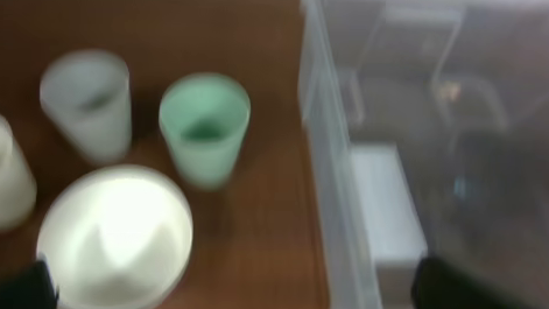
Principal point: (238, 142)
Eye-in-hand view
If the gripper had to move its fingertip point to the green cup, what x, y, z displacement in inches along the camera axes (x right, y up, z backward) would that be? (-1.2, 2.7, -11.0)
